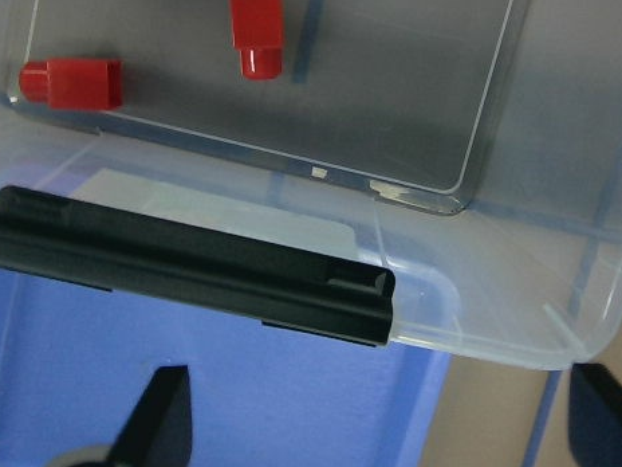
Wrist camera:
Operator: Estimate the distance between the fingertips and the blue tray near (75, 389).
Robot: 14.8 in from the fingertips.
